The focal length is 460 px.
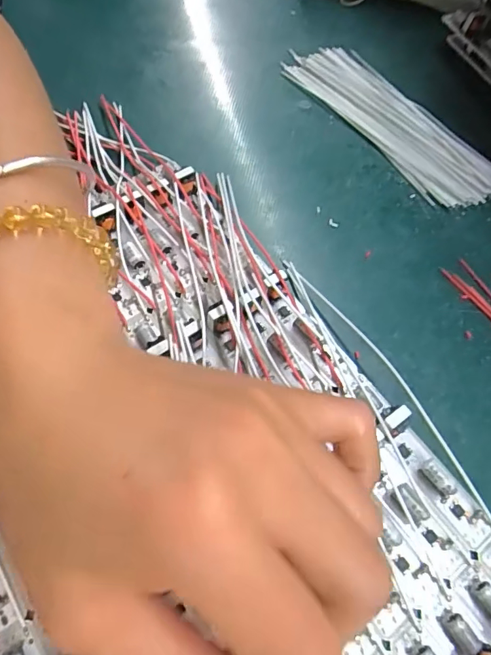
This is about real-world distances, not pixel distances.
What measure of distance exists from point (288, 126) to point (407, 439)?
0.186 m

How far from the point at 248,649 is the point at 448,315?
174 millimetres

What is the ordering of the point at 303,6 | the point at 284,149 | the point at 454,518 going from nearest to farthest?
the point at 454,518 → the point at 284,149 → the point at 303,6

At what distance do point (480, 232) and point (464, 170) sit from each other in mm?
38

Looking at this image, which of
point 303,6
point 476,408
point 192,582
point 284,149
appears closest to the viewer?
point 192,582

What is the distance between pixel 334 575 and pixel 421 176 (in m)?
0.219

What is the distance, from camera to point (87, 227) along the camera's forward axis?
16.1cm

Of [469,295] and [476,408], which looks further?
[469,295]

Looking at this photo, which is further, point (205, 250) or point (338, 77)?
point (338, 77)

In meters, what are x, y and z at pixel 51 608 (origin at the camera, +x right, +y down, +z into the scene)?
(-0.044, 0.063, 0.106)

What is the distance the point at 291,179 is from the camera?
257mm

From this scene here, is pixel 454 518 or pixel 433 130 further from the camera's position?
pixel 433 130

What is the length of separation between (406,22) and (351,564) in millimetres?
352

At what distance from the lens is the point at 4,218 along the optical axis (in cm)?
14.0

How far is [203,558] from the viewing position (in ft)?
0.290

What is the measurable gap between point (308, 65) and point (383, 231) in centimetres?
13.0

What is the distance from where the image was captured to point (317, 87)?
0.929 ft

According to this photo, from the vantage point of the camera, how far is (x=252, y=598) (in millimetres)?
92

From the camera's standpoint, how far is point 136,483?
0.095 meters

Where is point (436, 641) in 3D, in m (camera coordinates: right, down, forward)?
(0.064, 0.105, 0.163)

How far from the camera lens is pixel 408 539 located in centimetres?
17.4

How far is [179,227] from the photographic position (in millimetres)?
220

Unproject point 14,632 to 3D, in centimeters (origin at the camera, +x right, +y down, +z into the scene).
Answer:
(-7.5, 9.8, 15.3)
